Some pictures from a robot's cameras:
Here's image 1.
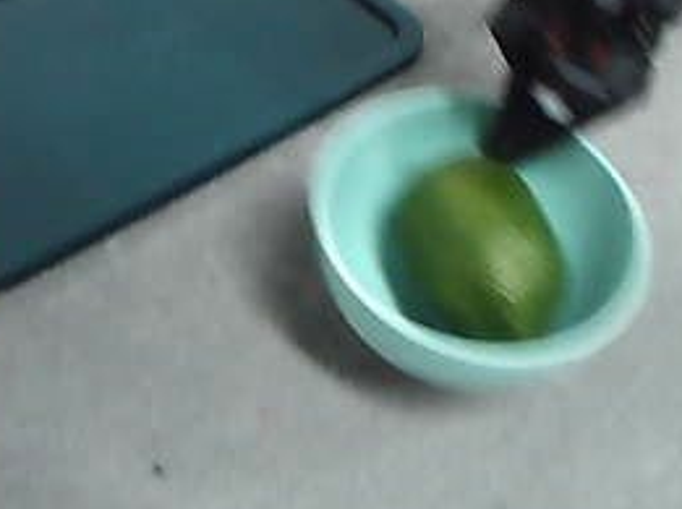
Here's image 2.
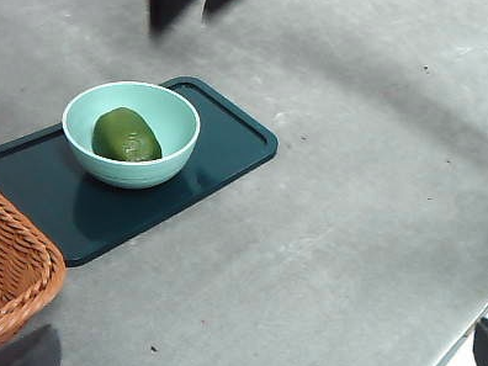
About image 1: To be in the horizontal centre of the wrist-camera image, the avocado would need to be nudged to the left.
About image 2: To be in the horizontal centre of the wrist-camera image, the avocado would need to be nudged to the right.
